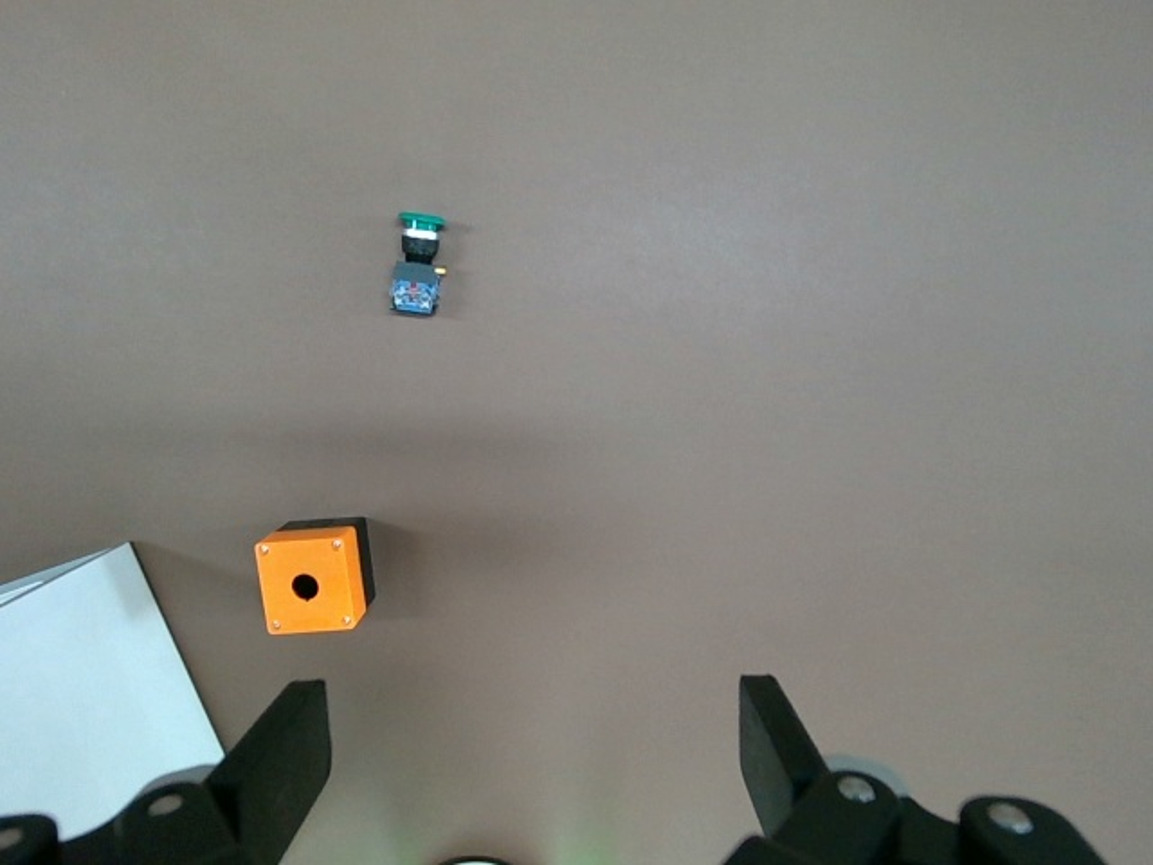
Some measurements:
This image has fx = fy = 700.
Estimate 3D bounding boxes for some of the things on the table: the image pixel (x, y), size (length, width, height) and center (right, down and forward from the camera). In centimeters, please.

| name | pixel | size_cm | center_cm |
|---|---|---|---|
| orange and black box | [314, 575] | [8.4, 8.0, 6.5] | [-21.3, 11.4, 58.6] |
| small blue electronic component | [415, 291] | [7.8, 3.8, 2.6] | [-12.5, -13.5, 56.4] |

